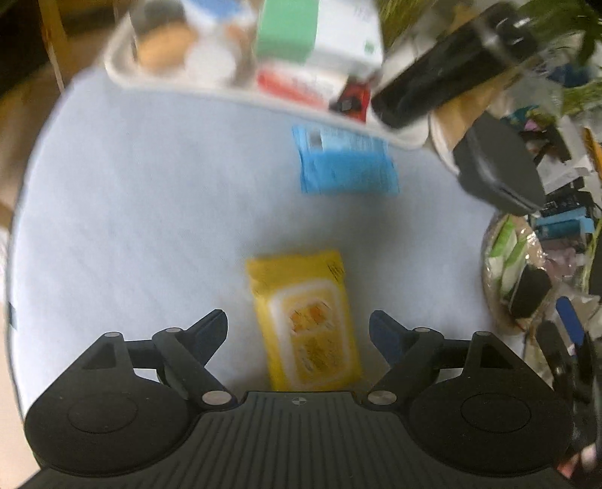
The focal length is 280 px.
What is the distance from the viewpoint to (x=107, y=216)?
214 millimetres

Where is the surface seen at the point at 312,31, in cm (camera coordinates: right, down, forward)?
(1.3, -21.2, 20.7)

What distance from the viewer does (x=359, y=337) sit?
29.2 centimetres

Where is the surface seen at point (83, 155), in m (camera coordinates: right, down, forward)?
(-0.217, -0.096, 0.206)

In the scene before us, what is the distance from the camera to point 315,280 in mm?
236

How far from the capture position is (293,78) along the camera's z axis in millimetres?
260

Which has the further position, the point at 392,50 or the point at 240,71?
the point at 392,50

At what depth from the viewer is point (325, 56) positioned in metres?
0.226

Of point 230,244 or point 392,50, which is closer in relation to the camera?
point 230,244

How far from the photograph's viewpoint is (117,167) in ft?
0.717

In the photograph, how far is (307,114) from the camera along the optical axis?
11.16 inches

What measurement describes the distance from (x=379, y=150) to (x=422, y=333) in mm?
269

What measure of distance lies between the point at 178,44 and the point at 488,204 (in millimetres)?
502

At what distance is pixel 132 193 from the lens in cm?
22.3

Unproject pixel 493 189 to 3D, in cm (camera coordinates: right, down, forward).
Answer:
(27.4, -8.7, 31.7)

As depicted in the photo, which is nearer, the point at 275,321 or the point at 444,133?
the point at 275,321

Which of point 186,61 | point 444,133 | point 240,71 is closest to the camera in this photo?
point 186,61

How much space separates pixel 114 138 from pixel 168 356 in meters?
0.247

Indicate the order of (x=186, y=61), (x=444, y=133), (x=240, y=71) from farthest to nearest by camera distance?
1. (x=444, y=133)
2. (x=240, y=71)
3. (x=186, y=61)

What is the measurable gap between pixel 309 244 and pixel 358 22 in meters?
0.251

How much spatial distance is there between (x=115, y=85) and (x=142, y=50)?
0.051 metres

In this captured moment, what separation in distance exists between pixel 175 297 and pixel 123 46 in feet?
0.953

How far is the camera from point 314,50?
21.9cm
